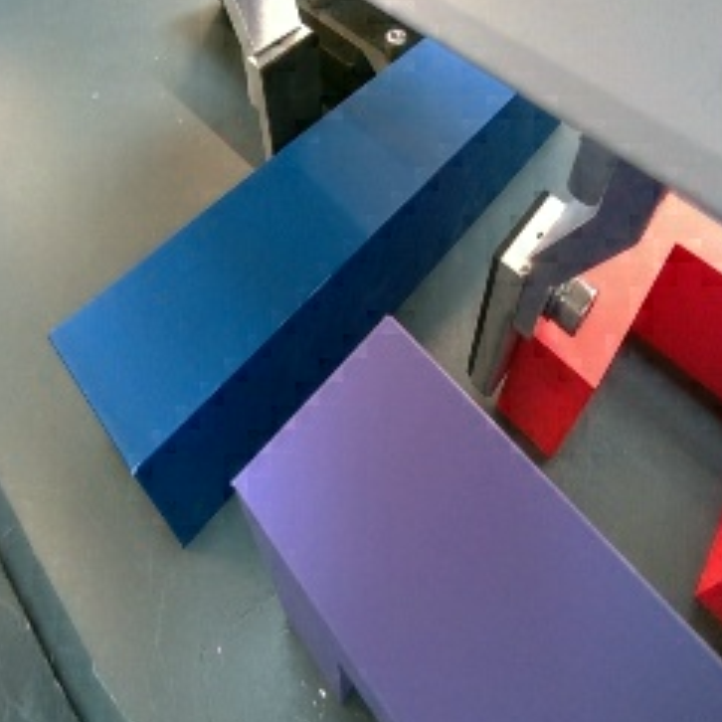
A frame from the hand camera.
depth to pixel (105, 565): 12cm
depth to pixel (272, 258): 12cm
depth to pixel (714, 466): 14cm
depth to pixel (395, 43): 21cm
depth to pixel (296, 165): 13cm
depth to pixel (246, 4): 15cm
